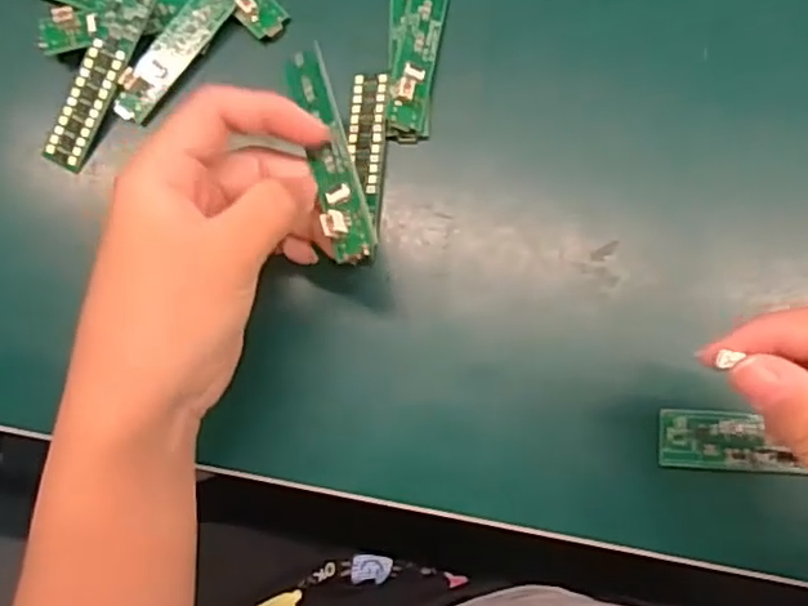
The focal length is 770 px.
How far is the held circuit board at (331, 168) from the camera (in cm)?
27.9
